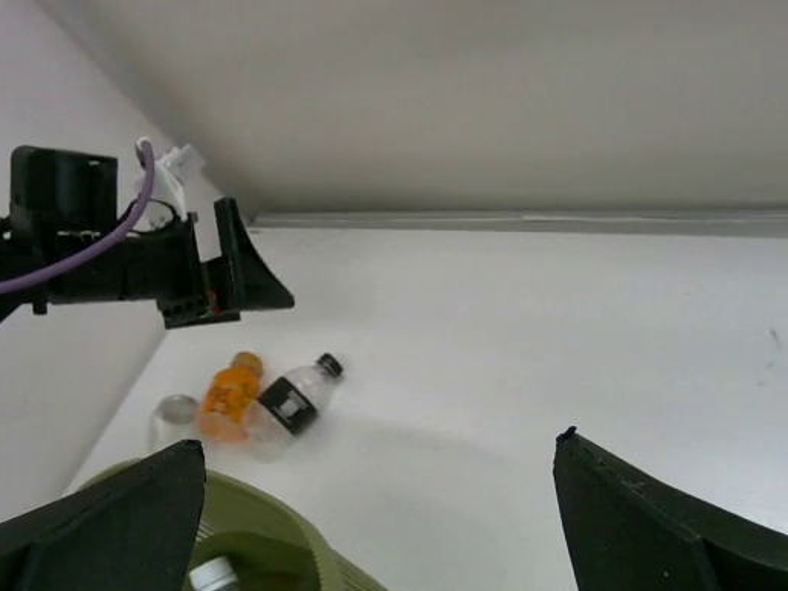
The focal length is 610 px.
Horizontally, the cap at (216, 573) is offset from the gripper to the left.
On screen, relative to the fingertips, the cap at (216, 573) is lower.
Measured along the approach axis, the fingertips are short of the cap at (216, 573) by 9 cm.
